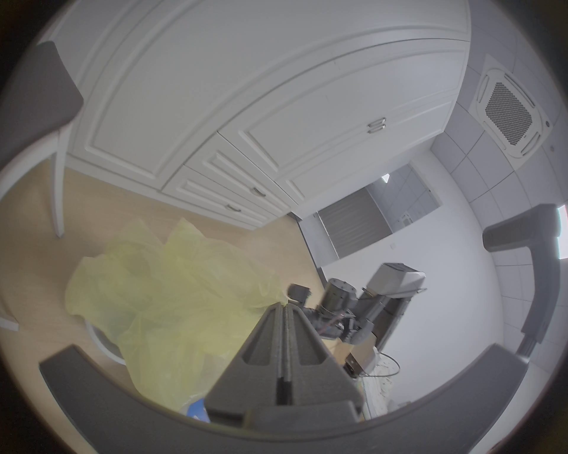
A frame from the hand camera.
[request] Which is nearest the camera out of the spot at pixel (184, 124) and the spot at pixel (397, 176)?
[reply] Going with the spot at pixel (184, 124).
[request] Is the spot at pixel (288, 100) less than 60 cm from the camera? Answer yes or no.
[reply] yes
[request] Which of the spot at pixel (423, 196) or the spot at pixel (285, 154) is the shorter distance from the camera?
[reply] Pretty sure it's the spot at pixel (285, 154).
